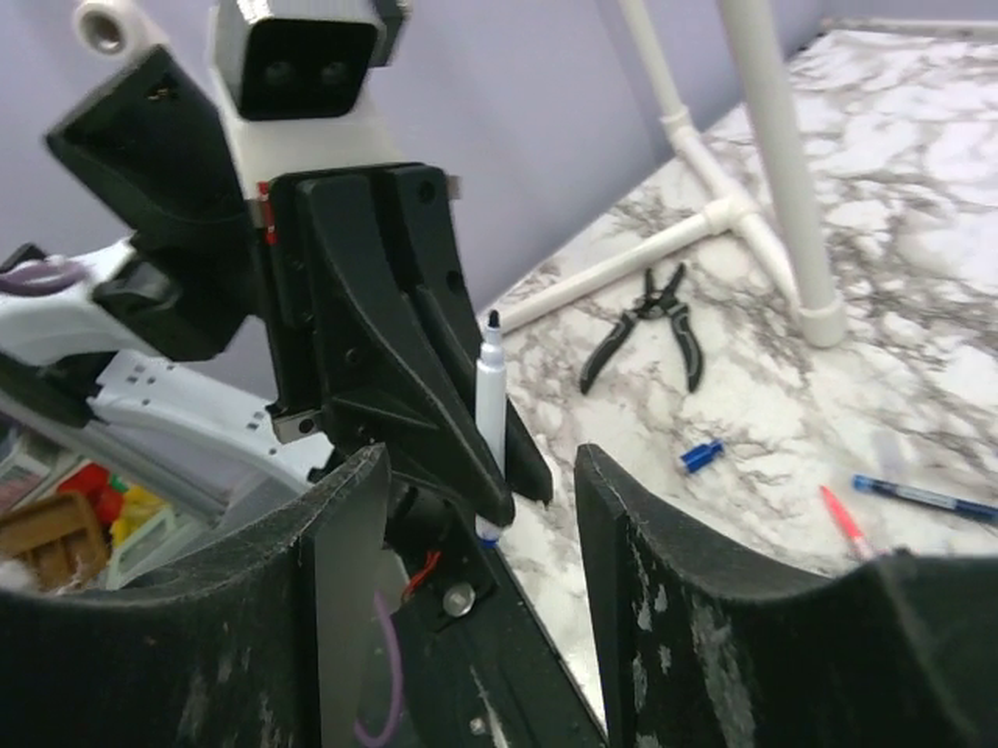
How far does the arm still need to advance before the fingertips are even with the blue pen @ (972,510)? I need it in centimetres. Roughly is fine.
Around 10 cm to go.
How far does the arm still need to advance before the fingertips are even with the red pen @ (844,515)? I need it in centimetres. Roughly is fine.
Around 11 cm to go.
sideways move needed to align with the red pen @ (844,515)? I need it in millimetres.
From here, 239 mm to the right.
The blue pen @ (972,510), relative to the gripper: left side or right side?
Confirmed: right.
